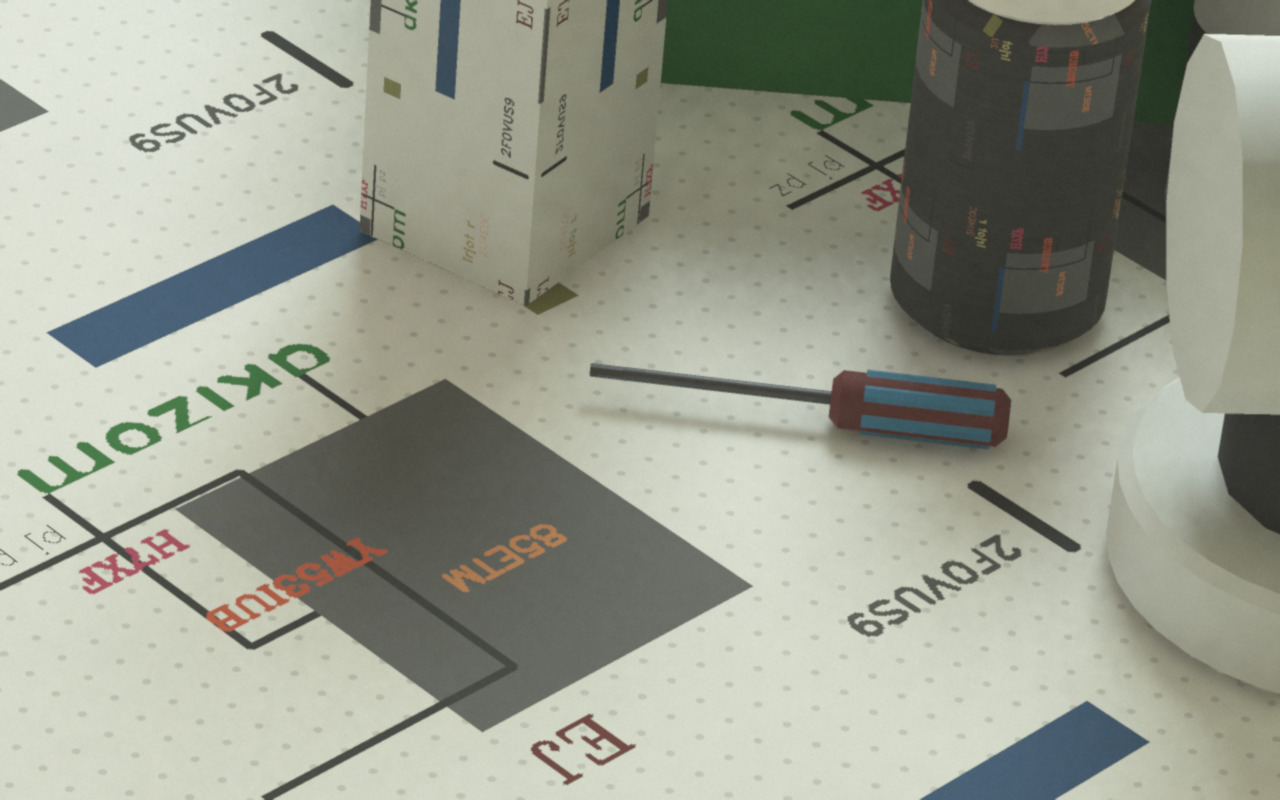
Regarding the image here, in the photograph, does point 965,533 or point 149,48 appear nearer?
point 965,533

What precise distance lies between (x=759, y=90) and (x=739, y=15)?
30 mm

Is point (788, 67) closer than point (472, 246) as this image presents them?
No

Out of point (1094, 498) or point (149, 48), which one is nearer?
point (1094, 498)

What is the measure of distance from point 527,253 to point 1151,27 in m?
0.242

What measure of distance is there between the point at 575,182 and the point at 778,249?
79 mm

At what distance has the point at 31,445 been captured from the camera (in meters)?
1.554

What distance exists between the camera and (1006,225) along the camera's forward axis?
1.594 m

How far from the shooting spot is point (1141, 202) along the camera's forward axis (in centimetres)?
170.7

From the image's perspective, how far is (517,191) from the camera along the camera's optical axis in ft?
5.283

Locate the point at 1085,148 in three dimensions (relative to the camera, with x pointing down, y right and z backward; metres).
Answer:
(-0.076, 0.135, -1.583)

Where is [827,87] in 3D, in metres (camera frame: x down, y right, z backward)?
(-0.104, 0.062, -1.744)

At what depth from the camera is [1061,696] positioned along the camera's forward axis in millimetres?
1491

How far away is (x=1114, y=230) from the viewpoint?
5.319 ft

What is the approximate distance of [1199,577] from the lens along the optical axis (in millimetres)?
1489

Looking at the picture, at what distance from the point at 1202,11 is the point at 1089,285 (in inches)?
4.10

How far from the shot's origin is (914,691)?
1488 mm
